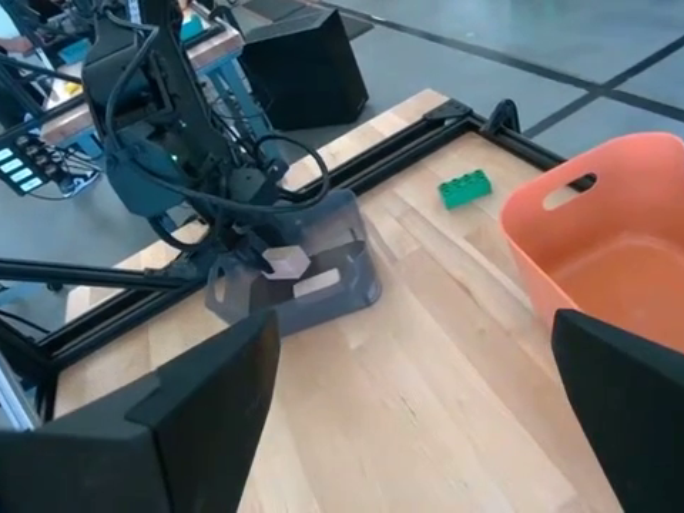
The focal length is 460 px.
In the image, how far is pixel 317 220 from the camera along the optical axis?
25.01 inches

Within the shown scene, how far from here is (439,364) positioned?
44.6 cm

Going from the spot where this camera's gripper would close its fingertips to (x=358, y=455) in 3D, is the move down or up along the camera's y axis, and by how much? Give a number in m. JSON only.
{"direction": "down", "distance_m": 0.161}

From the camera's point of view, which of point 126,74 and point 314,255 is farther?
point 314,255

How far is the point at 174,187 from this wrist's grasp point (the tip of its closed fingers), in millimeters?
378

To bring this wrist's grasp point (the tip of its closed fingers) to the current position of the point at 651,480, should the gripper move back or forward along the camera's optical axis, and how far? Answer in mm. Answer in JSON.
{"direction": "back", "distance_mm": 39}

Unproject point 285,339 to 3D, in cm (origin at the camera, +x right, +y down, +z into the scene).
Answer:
(-6.5, 9.7, 54.2)

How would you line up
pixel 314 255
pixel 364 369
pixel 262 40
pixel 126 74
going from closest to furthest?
1. pixel 126 74
2. pixel 364 369
3. pixel 314 255
4. pixel 262 40

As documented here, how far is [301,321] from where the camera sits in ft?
1.746

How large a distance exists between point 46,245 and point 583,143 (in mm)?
2807

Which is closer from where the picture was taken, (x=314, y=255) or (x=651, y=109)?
(x=314, y=255)

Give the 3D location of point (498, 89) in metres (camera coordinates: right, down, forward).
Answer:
(0.814, -0.871, 2.328)

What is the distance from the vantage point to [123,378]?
1.969 feet

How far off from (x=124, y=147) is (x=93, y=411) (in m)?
0.398

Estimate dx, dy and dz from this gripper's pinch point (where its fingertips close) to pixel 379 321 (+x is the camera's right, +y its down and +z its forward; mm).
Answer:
(25, 54, 403)

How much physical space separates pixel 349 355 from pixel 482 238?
209 mm

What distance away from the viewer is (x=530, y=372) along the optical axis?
404mm

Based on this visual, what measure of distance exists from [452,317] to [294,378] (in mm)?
182

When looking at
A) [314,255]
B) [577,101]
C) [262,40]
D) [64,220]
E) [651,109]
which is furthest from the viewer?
[64,220]

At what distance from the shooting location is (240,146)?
522mm

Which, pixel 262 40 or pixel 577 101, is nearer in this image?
pixel 577 101

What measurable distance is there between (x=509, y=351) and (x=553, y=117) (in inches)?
75.33

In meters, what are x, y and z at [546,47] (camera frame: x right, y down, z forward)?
(1.141, -1.164, 2.466)

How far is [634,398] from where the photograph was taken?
7.3 cm

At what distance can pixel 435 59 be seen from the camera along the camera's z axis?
9.281 feet

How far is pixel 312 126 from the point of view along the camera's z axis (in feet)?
8.495

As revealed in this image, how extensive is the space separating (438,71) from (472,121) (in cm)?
222.6
